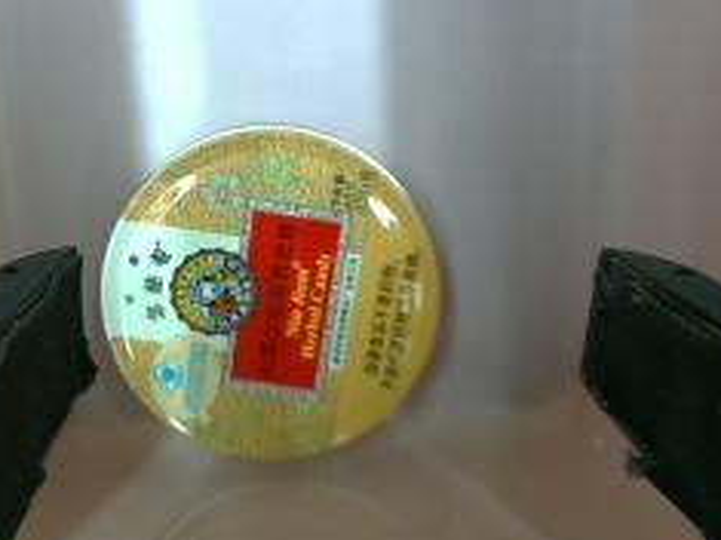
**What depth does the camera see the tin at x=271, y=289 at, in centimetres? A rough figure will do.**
13

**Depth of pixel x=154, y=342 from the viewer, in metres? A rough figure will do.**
0.13

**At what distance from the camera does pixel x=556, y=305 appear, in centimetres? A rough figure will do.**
17

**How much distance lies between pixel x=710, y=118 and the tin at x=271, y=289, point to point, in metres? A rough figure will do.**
0.11

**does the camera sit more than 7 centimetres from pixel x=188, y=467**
yes

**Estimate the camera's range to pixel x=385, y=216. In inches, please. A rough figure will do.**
5

